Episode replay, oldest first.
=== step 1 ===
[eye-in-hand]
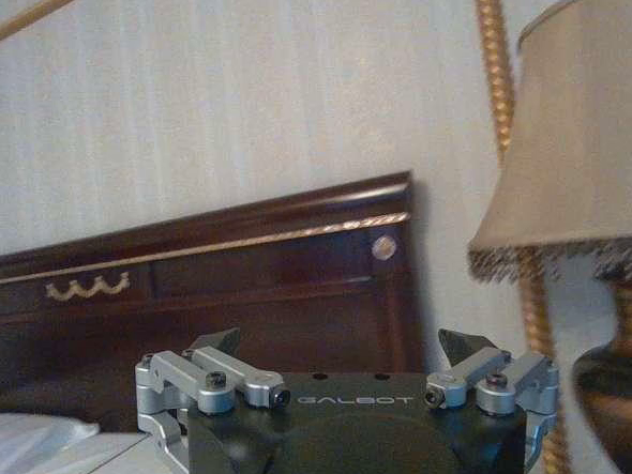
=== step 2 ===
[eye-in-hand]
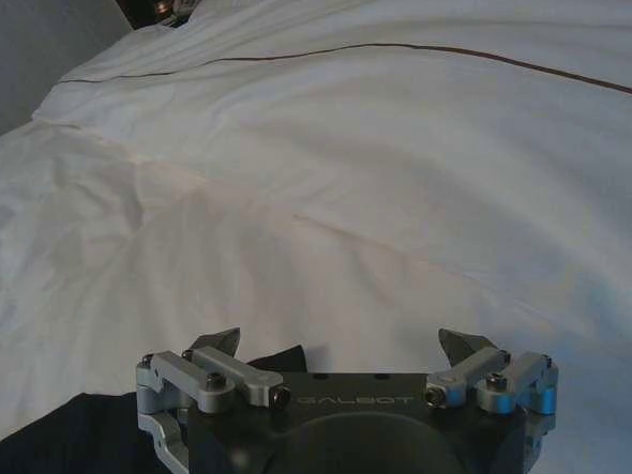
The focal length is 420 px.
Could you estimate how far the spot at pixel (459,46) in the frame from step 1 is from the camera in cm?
roughly 83.8 cm
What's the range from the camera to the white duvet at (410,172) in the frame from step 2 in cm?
roughly 31.4 cm
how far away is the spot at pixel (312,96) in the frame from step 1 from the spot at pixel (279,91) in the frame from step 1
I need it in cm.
roughly 9.3 cm
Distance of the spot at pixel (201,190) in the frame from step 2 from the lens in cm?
roughly 51.7 cm
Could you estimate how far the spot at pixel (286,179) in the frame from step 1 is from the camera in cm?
roughly 101.2 cm
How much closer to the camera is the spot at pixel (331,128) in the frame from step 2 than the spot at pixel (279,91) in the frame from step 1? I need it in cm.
64.7 cm
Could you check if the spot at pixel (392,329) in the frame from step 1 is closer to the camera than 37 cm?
no
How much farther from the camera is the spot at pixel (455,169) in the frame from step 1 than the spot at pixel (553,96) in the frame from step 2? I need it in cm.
54.9 cm
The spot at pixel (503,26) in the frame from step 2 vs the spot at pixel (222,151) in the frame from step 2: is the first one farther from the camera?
no
